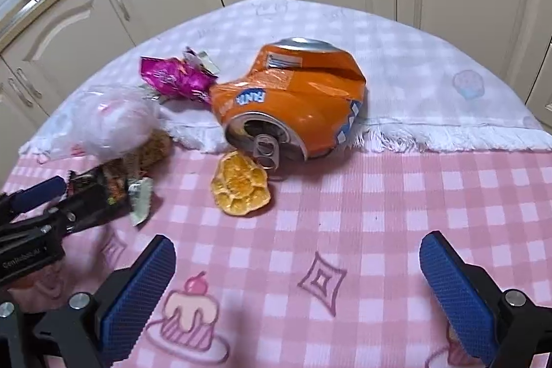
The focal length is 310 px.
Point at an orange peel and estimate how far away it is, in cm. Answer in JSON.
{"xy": [242, 184], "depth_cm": 18.0}
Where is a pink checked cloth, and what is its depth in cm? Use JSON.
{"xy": [345, 240], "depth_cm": 15.7}
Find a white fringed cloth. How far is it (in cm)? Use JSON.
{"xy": [444, 137], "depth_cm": 18.0}
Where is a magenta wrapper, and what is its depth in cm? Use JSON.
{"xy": [172, 77], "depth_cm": 22.7}
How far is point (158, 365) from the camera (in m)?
0.13
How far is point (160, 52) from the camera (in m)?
0.32
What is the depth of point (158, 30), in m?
1.05
